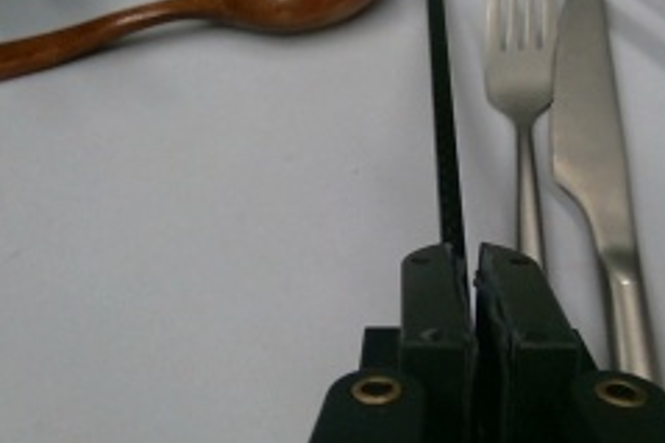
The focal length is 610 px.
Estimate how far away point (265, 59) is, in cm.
21.2
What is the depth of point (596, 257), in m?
0.159
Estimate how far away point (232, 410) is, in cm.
15.2
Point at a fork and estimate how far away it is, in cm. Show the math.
Pixel: (518, 9)
Edge pixels: (489, 90), (553, 93)
Size in the image = sqrt((553 - 489)^2 + (93 - 90)^2) = 64 px
Real size: about 2.0 cm
Distance from the camera = focal length * real size / size in the image = 610 * 2.0 / 64 = 19.1 cm
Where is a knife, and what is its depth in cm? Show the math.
Pixel: (588, 162)
Edge pixels: (556, 173), (627, 163)
Size in the image = sqrt((627 - 556)^2 + (173 - 163)^2) = 72 px
Real size: about 2.0 cm
Distance from the camera = focal length * real size / size in the image = 610 * 2.0 / 72 = 16.9 cm
